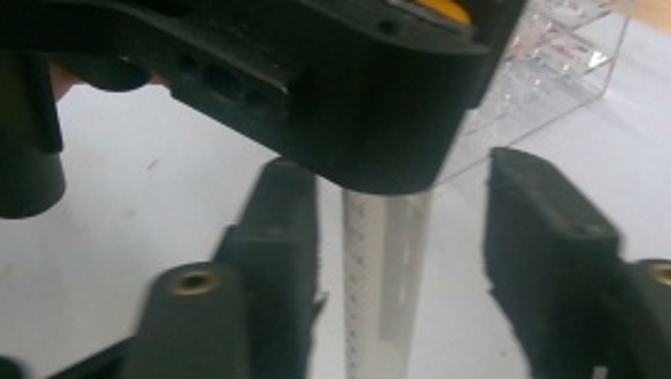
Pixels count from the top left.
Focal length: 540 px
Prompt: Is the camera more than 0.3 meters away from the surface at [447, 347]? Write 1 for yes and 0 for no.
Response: 0

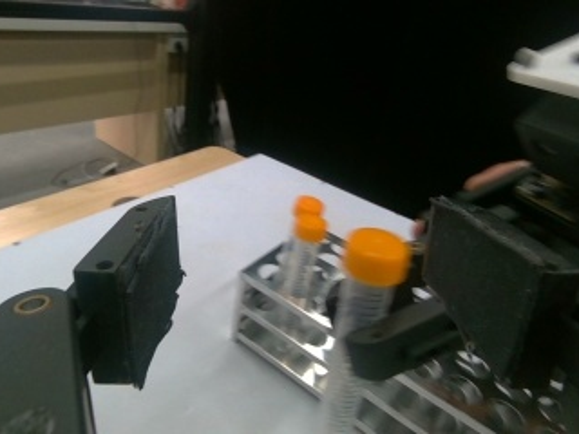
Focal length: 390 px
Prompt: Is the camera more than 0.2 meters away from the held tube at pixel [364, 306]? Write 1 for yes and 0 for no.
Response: 0

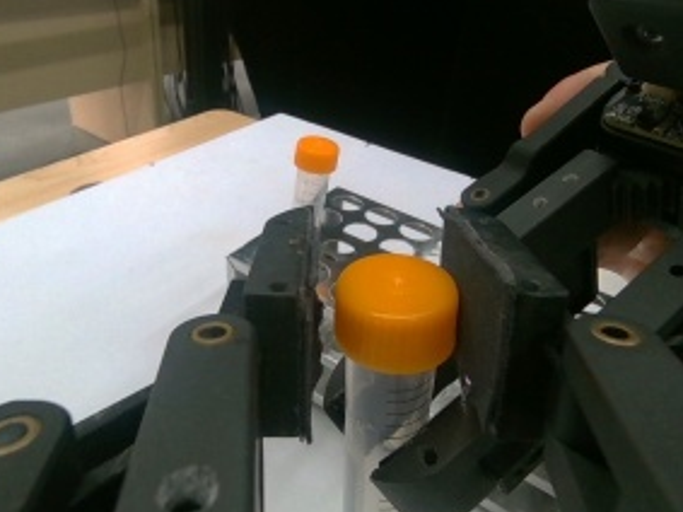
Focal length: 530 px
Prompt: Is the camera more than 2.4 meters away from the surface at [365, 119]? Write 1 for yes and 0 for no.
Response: 0

